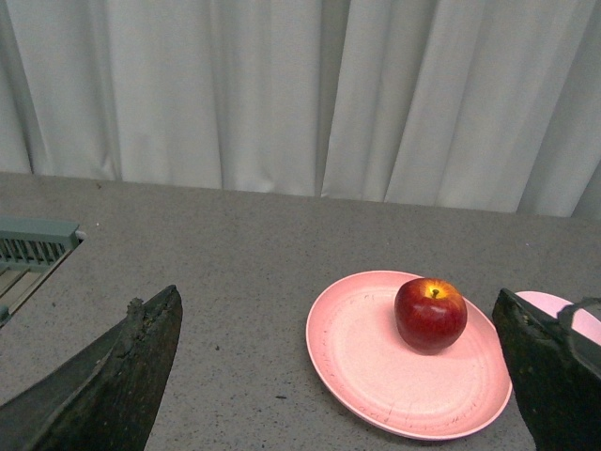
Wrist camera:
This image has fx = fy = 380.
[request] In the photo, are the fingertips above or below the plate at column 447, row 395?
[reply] The fingertips appear above the plate at column 447, row 395 in the photo.
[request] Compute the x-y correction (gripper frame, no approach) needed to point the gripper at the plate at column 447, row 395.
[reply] It's 5.7 inches right and 10.9 inches down in the gripper's frame.
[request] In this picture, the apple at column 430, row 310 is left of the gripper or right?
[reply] My answer: right.
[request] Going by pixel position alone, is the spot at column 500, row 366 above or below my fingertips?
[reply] The spot at column 500, row 366 appears below the fingertips in the photo.
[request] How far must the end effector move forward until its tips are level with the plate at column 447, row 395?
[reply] The plate at column 447, row 395: 6.8 inches.
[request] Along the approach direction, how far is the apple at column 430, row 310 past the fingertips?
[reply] 8.8 inches more.
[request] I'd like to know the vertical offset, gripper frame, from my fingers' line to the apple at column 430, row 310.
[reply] Moving 8.1 inches down aligns it.
